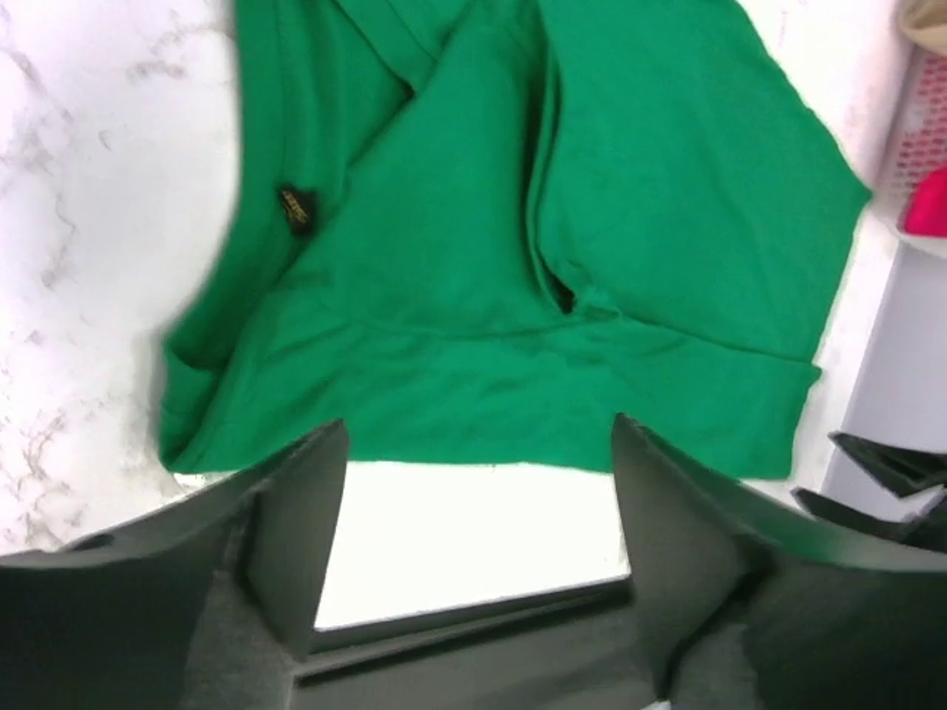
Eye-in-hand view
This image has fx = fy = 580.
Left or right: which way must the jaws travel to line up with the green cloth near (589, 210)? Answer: My answer: right.
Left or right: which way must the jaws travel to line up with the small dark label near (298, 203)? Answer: My answer: left.
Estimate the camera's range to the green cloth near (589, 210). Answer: Somewhere near 12.8 inches.
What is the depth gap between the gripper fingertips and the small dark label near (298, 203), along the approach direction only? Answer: Around 4.1 inches to go.
